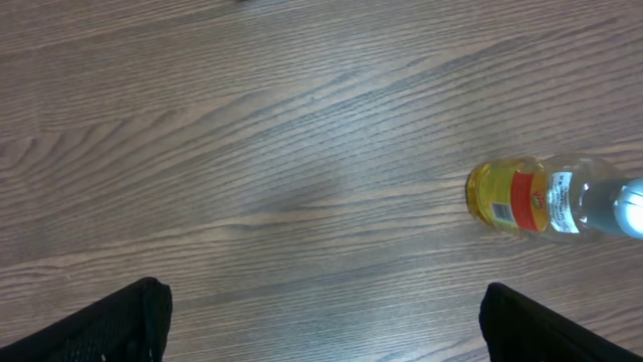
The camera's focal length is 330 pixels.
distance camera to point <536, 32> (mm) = 321
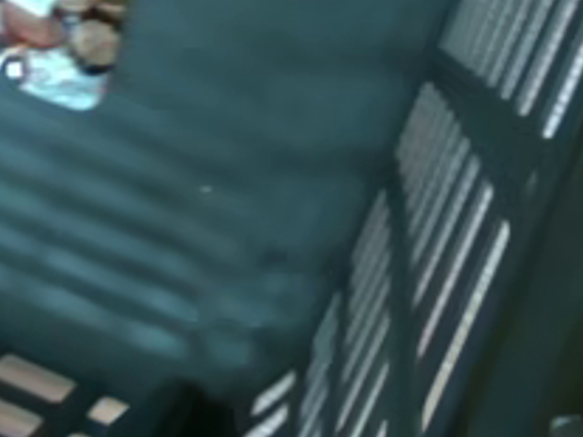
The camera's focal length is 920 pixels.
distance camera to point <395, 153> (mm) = 303
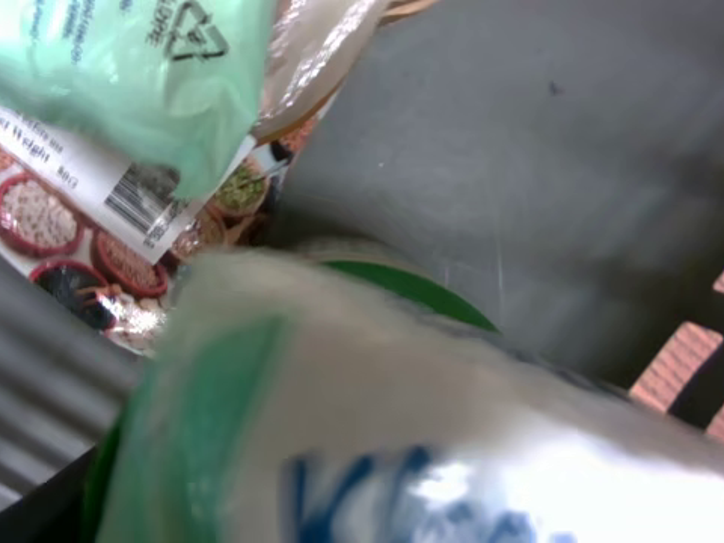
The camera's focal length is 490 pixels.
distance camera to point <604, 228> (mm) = 141
